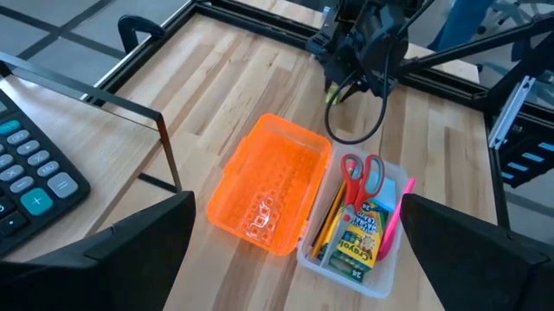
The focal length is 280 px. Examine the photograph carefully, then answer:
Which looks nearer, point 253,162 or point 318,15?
point 253,162

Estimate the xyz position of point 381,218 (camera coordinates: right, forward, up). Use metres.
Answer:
(0.156, 0.426, -0.093)

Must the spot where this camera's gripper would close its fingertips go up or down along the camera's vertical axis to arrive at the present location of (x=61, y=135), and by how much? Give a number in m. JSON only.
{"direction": "up", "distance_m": 0.043}

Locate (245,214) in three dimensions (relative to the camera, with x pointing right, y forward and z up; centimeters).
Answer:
(-5.1, 42.6, -8.6)

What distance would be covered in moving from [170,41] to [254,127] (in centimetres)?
30.0

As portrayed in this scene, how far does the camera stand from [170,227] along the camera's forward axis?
0.086 m

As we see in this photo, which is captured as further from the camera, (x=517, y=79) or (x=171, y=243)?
(x=517, y=79)

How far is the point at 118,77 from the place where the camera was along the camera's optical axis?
51.9 cm

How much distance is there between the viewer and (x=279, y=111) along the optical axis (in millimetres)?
554

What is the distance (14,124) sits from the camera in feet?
0.844

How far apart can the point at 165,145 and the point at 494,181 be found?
0.597 m

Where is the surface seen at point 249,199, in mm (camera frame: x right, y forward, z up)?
(-46, 441, -66)

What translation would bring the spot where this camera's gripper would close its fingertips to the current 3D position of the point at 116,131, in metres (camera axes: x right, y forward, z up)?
(-0.185, 0.190, 0.047)

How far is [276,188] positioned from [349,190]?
11.6 centimetres

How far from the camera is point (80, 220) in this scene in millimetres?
245

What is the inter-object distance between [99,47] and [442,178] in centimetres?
212.9

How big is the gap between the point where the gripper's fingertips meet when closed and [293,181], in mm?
363

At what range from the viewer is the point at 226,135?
0.503m

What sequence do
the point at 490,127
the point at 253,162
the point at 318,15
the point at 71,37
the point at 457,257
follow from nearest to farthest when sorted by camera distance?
the point at 457,257
the point at 253,162
the point at 490,127
the point at 318,15
the point at 71,37

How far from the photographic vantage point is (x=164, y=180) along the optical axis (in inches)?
17.18

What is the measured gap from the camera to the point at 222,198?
0.436 m

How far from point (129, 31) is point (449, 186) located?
2.345 ft

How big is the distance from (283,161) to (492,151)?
456mm

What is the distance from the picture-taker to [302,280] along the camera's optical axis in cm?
38.7

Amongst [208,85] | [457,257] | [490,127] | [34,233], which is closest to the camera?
[457,257]

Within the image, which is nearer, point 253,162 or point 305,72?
point 253,162

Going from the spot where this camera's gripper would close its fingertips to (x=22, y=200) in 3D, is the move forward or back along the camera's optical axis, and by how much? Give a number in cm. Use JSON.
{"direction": "forward", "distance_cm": 12.1}
